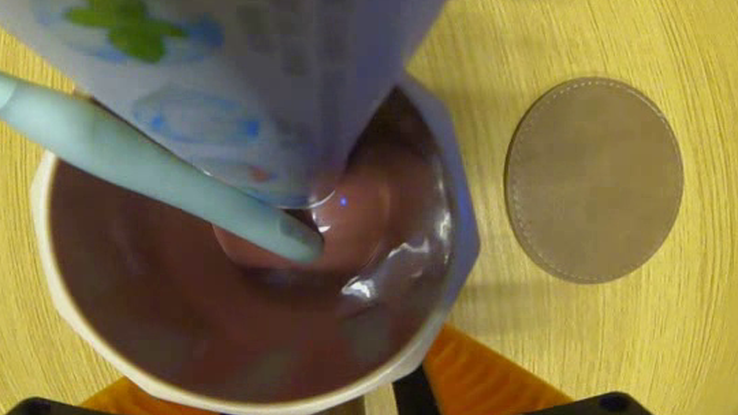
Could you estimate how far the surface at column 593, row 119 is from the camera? ~29.3 centimeters
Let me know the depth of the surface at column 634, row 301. ~31.2 centimeters
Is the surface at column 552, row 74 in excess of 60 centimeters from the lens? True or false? False
